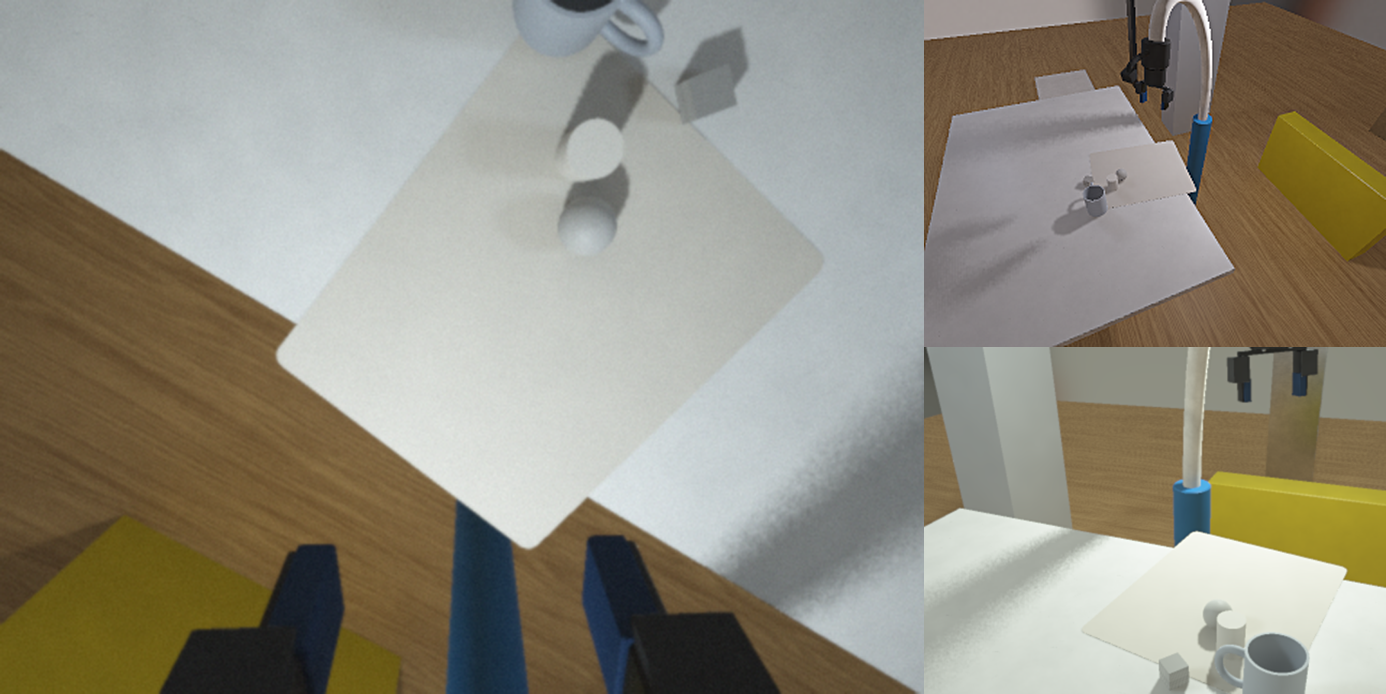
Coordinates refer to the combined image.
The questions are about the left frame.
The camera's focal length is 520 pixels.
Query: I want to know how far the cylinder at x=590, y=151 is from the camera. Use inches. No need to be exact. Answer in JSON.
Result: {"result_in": 13}
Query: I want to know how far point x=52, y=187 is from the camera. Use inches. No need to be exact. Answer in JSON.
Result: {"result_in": 45}
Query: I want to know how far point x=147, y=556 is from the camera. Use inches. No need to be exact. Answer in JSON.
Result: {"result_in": 51}
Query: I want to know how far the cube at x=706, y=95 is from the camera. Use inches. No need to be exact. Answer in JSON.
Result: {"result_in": 14}
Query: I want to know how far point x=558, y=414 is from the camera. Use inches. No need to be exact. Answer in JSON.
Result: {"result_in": 18}
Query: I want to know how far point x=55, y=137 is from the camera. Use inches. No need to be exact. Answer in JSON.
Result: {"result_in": 16}
